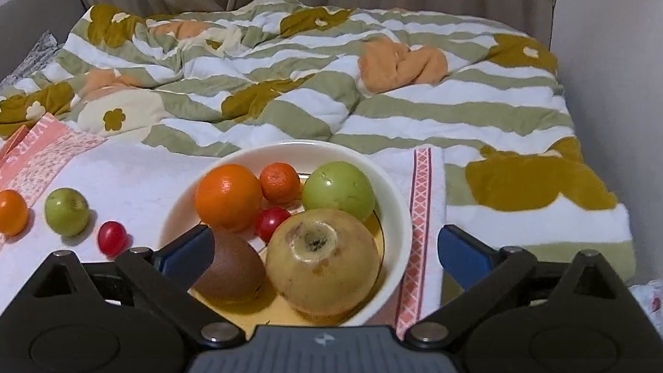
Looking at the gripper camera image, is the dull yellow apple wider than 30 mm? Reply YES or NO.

YES.

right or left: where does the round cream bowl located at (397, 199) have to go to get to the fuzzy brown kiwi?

Left.

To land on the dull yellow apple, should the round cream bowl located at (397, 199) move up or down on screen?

Down.

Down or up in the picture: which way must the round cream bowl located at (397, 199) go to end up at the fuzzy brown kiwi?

Down.

